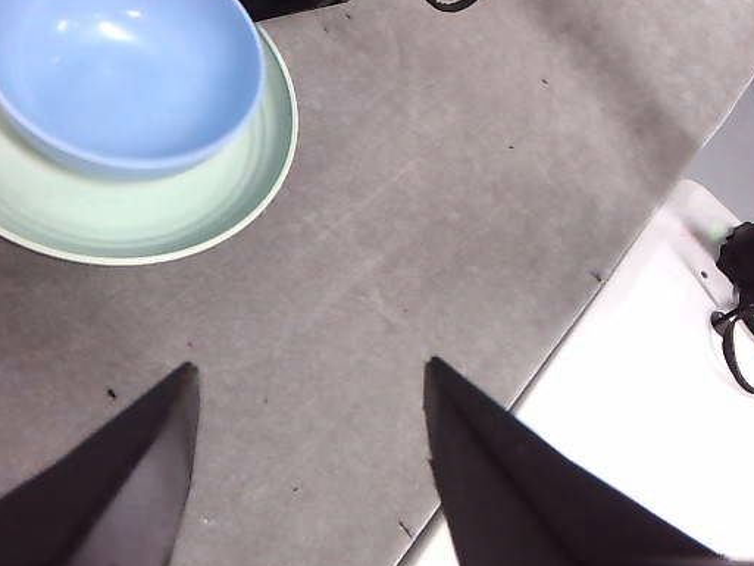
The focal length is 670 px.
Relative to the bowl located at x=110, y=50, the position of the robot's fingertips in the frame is lower.
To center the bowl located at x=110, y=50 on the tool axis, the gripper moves 0.117 metres to the left and 0.028 metres up.
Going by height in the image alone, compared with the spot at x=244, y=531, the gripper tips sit higher.
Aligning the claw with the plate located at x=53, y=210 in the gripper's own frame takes 0.130 metres to the left and 0.041 metres down.
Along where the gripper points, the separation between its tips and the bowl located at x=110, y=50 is 0.288 metres.
